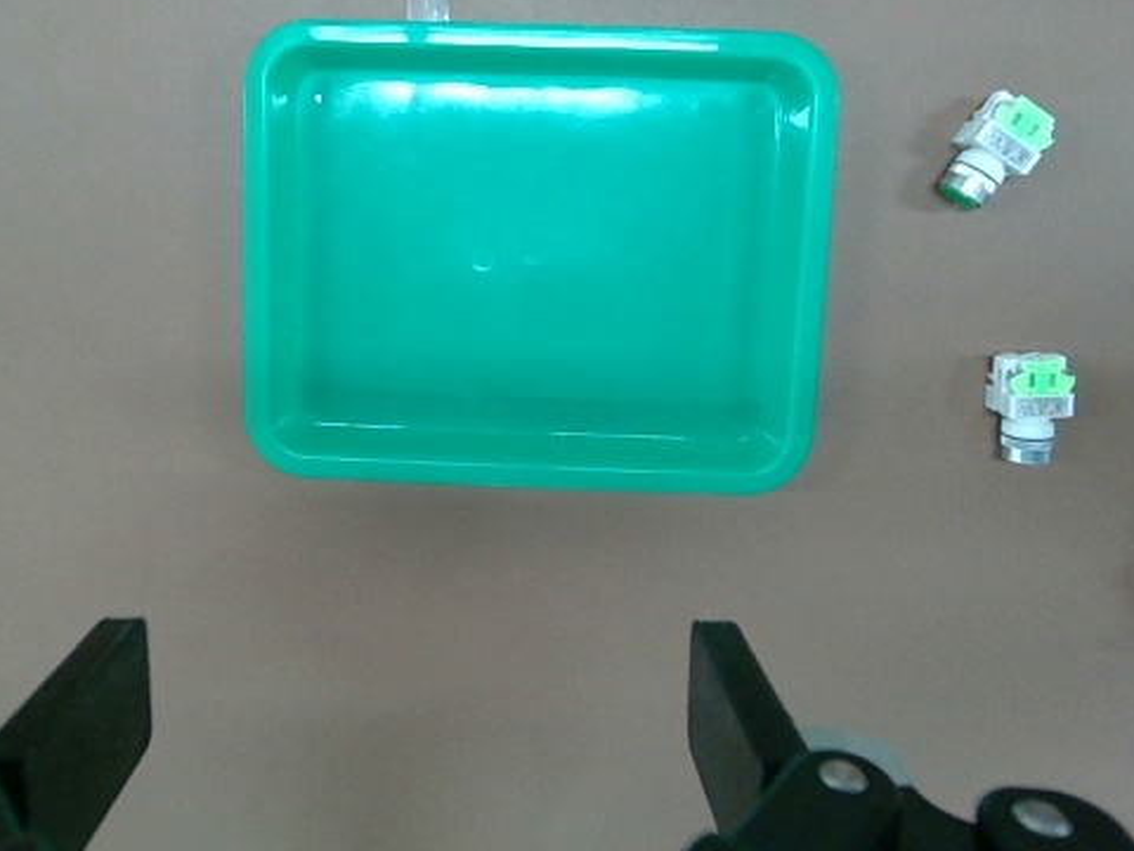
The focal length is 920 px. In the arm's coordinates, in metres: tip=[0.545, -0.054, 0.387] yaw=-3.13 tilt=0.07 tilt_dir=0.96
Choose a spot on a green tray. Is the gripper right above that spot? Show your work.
Green tray: pixel (532, 284)
Where the gripper would land: (491, 300)
Gap right in the picture ≈ 0.025 m
Gap up in the picture ≈ 0.010 m
Picture right, in the arm's axes = (cos(yaw), sin(yaw)) = (cos(-3.13), sin(-3.13)) = (-1.000, -0.012)
Picture up, in the arm's axes = (-sin(yaw), cos(yaw)) = (0.012, -1.000)
Move = gap right · picture right + gap up · picture up = 0.025 · (-1.000, -0.012) + 0.010 · (0.012, -1.000) = (-0.025, -0.010) m
Target = tip + move = (0.545, -0.054) + (-0.025, -0.010) = (0.520, -0.064) m
Distance to move = √((-0.025)² + (-0.010)²) = 0.027 m
Lined up (within 0.02 m)? 0.027 ≥ 0.02, so no
